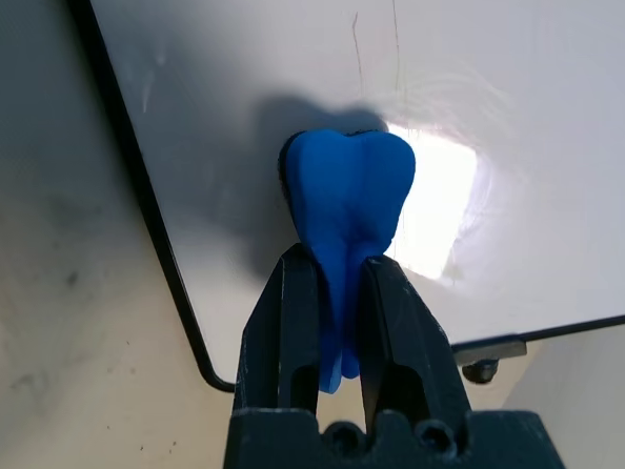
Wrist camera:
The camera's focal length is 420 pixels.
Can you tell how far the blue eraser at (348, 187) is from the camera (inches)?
I'd say 4.3 in.
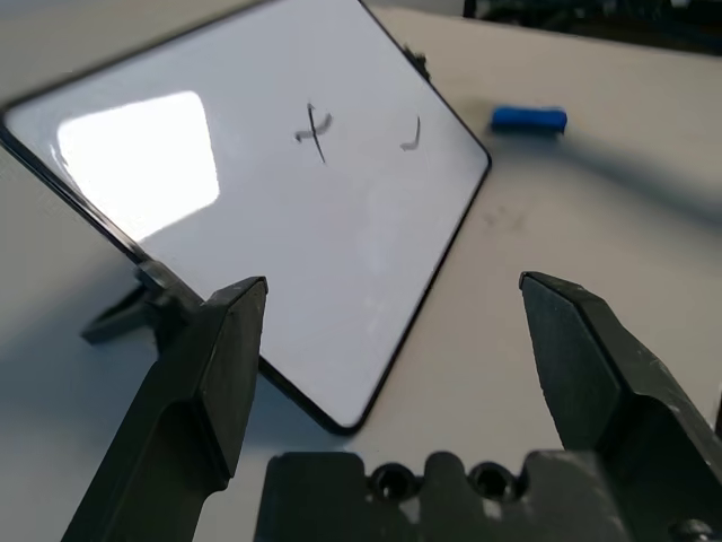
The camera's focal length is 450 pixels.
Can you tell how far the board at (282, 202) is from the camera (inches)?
I'd say 4.2 in.
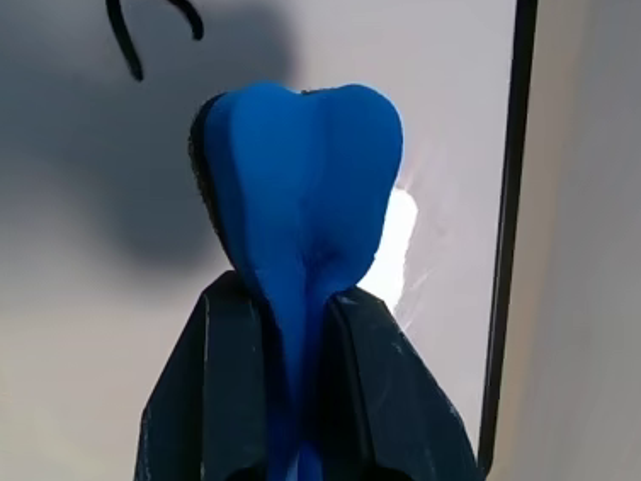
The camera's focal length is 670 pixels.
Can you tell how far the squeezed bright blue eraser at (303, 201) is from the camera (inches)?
I'd say 4.3 in.
